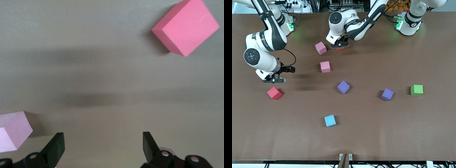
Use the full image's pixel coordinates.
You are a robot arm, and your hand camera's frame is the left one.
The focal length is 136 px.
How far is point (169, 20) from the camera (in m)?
0.190
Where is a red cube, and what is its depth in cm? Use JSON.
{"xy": [185, 26], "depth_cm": 19.0}
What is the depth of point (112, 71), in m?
0.275
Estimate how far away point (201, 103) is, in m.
0.298
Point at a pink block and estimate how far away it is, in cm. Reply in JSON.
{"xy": [12, 131], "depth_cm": 27.4}
